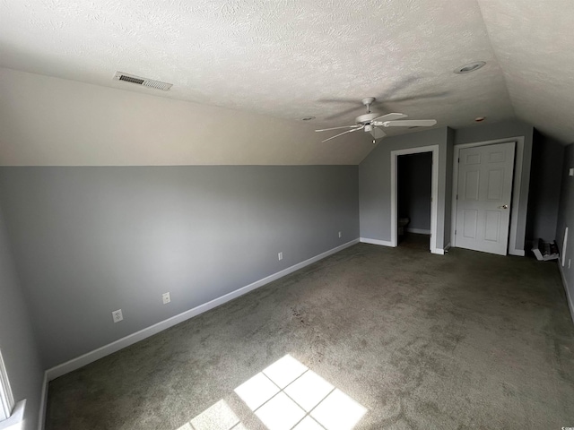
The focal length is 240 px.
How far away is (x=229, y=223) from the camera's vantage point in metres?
3.20

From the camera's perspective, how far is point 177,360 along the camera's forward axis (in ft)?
7.16

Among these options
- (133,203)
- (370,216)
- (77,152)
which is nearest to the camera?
(77,152)

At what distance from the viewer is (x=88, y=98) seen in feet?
5.76

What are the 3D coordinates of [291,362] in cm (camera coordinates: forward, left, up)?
(209, -4, -129)

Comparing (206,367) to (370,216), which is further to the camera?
(370,216)

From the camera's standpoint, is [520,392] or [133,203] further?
[133,203]

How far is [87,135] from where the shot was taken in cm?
194

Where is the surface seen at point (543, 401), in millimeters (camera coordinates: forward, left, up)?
(1602, -1712, -1250)

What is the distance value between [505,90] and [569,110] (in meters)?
0.53

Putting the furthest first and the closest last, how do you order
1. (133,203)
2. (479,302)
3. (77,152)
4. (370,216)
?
(370,216)
(479,302)
(133,203)
(77,152)

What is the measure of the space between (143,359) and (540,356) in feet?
11.3

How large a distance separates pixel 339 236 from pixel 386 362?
10.3 ft

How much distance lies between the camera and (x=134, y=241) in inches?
95.3

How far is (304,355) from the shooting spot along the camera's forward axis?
2.17 metres

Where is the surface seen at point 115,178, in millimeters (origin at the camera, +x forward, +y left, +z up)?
(2275, 1632, 345)

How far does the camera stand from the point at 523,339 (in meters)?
2.20

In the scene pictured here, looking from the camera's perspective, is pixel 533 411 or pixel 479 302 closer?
pixel 533 411

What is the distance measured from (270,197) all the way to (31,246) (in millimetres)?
2570

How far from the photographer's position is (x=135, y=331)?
97.7 inches

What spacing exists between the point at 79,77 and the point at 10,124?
0.57 m

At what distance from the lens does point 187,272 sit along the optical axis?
2.82 metres

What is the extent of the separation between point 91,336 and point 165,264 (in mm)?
858
